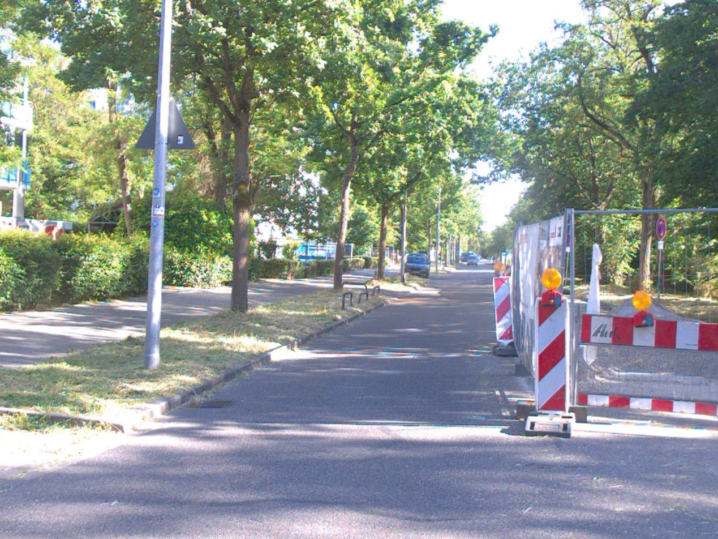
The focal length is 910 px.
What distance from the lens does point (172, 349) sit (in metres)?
13.8

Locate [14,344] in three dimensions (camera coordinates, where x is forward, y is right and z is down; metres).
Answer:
(14.00, -5.26, 1.09)

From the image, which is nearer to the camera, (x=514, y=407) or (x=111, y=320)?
(x=514, y=407)

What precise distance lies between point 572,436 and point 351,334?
36.9 feet

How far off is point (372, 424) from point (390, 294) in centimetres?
2795

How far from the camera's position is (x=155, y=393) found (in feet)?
33.0

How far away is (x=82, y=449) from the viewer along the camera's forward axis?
774 centimetres

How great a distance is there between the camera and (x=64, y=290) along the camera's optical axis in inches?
853

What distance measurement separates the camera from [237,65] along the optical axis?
18335 millimetres

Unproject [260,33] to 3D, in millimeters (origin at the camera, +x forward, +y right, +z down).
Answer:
(15621, -1697, -3859)

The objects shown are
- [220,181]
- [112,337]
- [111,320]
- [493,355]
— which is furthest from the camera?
[220,181]

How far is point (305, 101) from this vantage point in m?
23.1

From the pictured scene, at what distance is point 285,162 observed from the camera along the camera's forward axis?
121 feet

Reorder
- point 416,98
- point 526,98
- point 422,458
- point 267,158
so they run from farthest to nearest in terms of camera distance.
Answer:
1. point 526,98
2. point 267,158
3. point 416,98
4. point 422,458

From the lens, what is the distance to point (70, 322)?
58.3 feet

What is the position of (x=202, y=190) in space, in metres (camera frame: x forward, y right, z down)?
(39.51, -6.79, -3.25)

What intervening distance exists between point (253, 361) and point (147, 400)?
3675 mm

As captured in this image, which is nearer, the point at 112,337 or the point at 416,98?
the point at 112,337

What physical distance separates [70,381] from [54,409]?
176cm

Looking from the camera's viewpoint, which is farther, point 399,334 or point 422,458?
point 399,334

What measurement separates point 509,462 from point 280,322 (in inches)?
461

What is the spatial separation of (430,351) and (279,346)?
2.55 meters

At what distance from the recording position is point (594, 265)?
183ft
